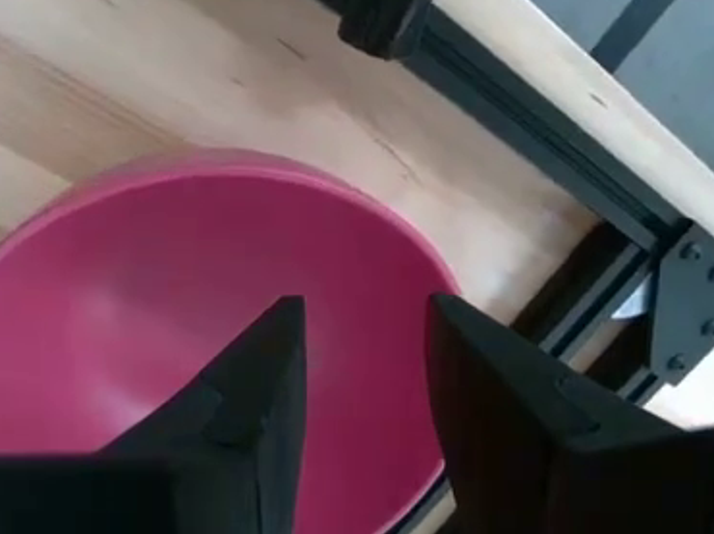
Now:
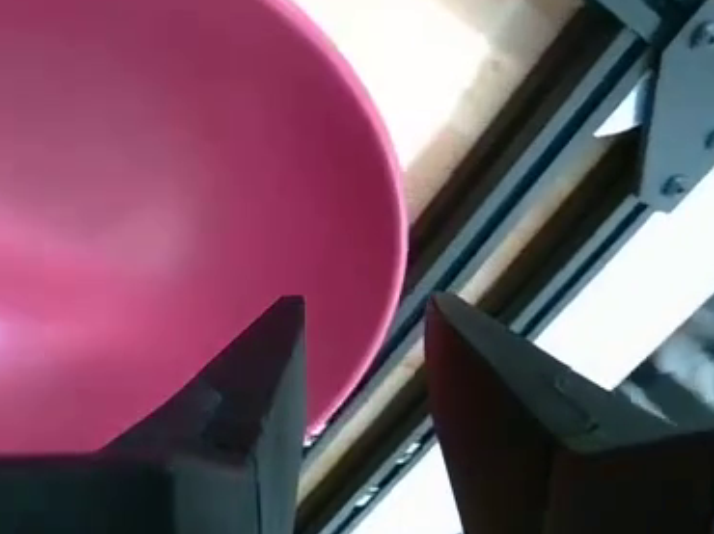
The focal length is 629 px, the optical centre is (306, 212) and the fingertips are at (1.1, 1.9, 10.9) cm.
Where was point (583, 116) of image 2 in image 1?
[602, 302]
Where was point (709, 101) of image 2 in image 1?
[700, 298]
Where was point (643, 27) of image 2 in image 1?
[644, 242]
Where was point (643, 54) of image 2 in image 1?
[646, 261]
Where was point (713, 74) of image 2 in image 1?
[701, 279]
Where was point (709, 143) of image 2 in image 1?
[704, 331]
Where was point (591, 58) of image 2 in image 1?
[607, 261]
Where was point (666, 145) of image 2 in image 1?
[668, 330]
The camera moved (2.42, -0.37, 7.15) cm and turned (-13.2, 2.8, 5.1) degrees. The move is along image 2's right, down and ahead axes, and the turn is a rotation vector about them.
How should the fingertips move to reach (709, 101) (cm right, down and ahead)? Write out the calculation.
Match in image 1: (700, 298)
Lens distortion: small
Corrected for the turn = (700, 298) rotated by (13.2, -2.8, -5.1) degrees = (658, 119)
Parallax in x = 658 - 709 = -51 px
Pixels from centre = 658 - 306 = 352 px
Depth = (focal length · move right - pixels from centre · move ahead) / parallax = (629 · 2.42 - 352 · 7.15) / (-51) = (1522.18 - 2516.8) / (-51) = -994.62 / (-51) = 19.5 cm
Right of the camera = (x - centre x) · depth / focal length = (709 - 306) · 19.5 / 629 = 12.5 cm
Down from the camera = (y - centre y) · depth / focal length = (101 - 212) · 19.5 / 629 = -3.4 cm
From the fingertips = (right, down, depth) - fingertips = (12.5, -3.4, 19.5) - (1.1, 1.9, 10.9) = (11.4, -5.3, 8.6) cm
Between the fingers? no
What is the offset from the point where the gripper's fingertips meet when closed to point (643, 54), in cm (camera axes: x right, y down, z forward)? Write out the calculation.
Match in image 1: (646, 261)
Lens distortion: small
Corrected for the turn = (646, 261) rotated by (13.2, -2.8, -5.1) degrees = (608, 87)
Parallax in x = 608 - 643 = -35 px
Pixels from centre = 608 - 306 = 302 px
Depth = (focal length · move right - pixels from centre · move ahead) / parallax = (629 · 2.42 - 302 · 7.15) / (-35) = (1522.18 - 2159.3) / (-35) = -637.12 / (-35) = 18.2 cm
Right of the camera = (x - centre x) · depth / focal length = (643 - 306) · 18.2 / 629 = 9.8 cm
Down from the camera = (y - centre y) · depth / focal length = (54 - 212) · 18.2 / 629 = -4.6 cm
From the fingertips = (right, down, depth) - fingertips = (9.8, -4.6, 18.2) - (1.1, 1.9, 10.9) = (8.7, -6.5, 7.3) cm
Between the fingers? no
